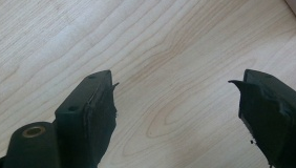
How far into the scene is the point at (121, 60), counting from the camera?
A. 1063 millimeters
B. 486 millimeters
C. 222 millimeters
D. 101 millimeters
C
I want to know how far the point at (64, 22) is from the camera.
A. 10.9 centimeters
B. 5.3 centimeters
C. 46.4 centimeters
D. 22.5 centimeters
D
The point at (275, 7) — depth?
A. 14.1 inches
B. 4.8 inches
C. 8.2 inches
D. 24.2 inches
C
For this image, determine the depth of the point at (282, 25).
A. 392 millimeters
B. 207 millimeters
B
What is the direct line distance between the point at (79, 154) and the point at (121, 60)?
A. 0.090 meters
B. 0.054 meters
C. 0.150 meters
C
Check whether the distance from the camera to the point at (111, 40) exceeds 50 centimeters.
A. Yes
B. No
B
